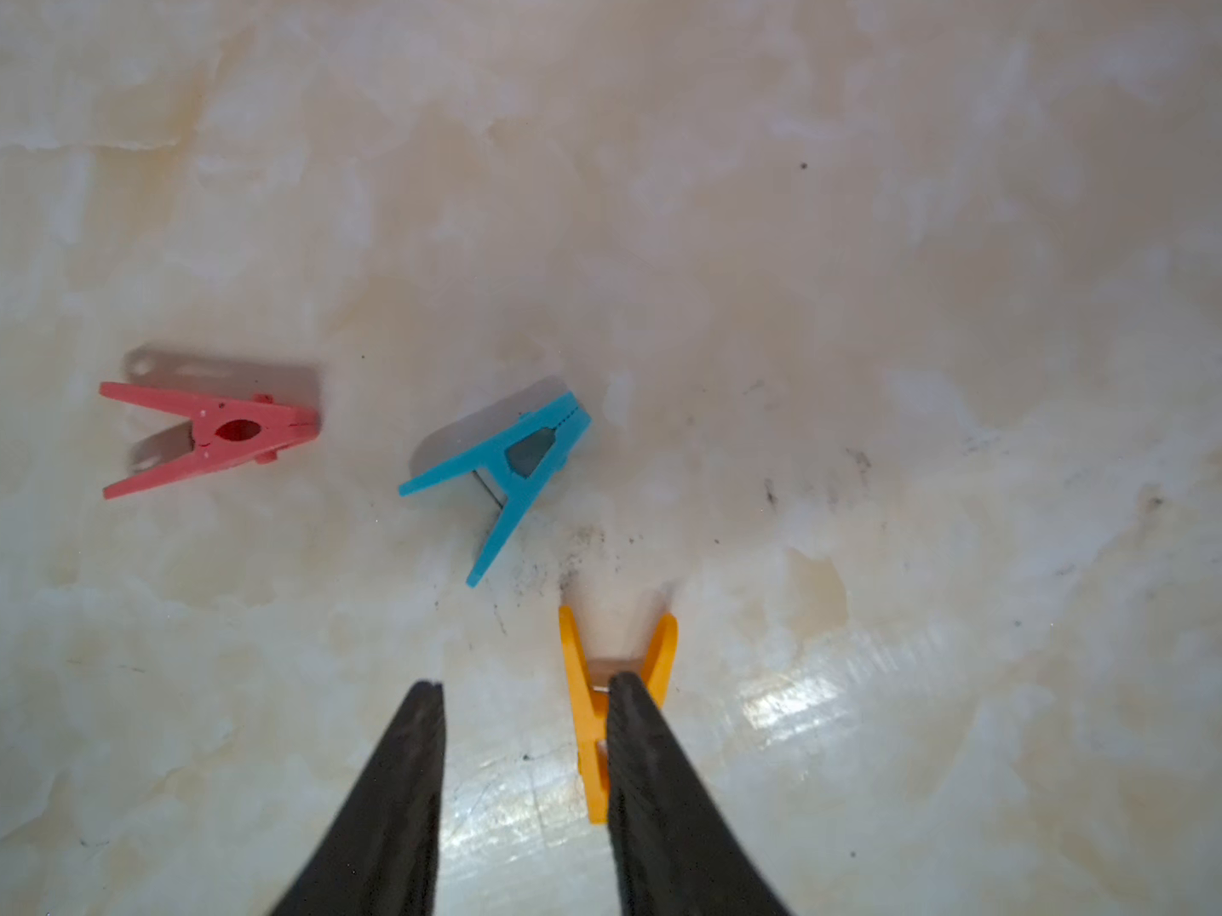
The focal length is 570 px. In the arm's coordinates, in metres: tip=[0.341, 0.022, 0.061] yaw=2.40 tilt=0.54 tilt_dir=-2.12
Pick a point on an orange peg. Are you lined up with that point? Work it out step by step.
Orange peg: at (579, 691)
Going straight down, the gripper lands at: (555, 618)
Error right in the image ≈ 0.006 m
Error up in the image ≈ -0.016 m
Image right, in the arm's axes = (cos(yaw), sin(yaw)) = (cos(2.40), sin(2.40)) = (-0.737, 0.675)
Image up, in the arm's axes = (-sin(yaw), cos(yaw)) = (-0.675, -0.737)
Move = error right · image right + error up · image up = 0.006 · (-0.737, 0.675) + (-0.016) · (-0.675, -0.737) = (0.006, 0.016) m
Goal = tip + move = (0.341, 0.022) + (0.006, 0.016) = (0.347, 0.038) m
Distance to move = √(0.006² + 0.016²) = 0.017 m
Lined up (within 0.02 m)? 0.017 < 0.02, so yes
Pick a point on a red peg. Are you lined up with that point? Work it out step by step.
Red peg: at (278, 428)
Going straight down, the gripper lands at: (555, 618)
Error right in the image ≈ -0.070 m
Error up in the image ≈ 0.046 m
Image right, in the arm's axes = (cos(yaw), sin(yaw)) = (cos(2.40), sin(2.40)) = (-0.737, 0.675)
Image up, in the arm's axes = (-sin(yaw), cos(yaw)) = (-0.675, -0.737)
Move = error right · image right + error up · image up = -0.070 · (-0.737, 0.675) + 0.046 · (-0.675, -0.737) = (0.021, -0.081) m
Goal = tip + move = (0.341, 0.022) + (0.021, -0.081) = (0.362, -0.059) m
Distance to move = √(0.021² + (-0.081)²) = 0.084 m
Lined up (within 0.02 m)? 0.084 ≥ 0.02, so no
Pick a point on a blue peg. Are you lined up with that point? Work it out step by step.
Blue peg: at (559, 426)
Going straight down, the gripper lands at: (555, 618)
Error right in the image ≈ 0.001 m
Error up in the image ≈ 0.046 m
Image right, in the arm's axes = (cos(yaw), sin(yaw)) = (cos(2.40), sin(2.40)) = (-0.737, 0.675)
Image up, in the arm's axes = (-sin(yaw), cos(yaw)) = (-0.675, -0.737)
Move = error right · image right + error up · image up = 0.001 · (-0.737, 0.675) + 0.046 · (-0.675, -0.737) = (-0.032, -0.033) m
Goal = tip + move = (0.341, 0.022) + (-0.032, -0.033) = (0.309, -0.011) m
Distance to move = √((-0.032)² + (-0.033)²) = 0.046 m
Lined up (within 0.02 m)? 0.046 ≥ 0.02, so no
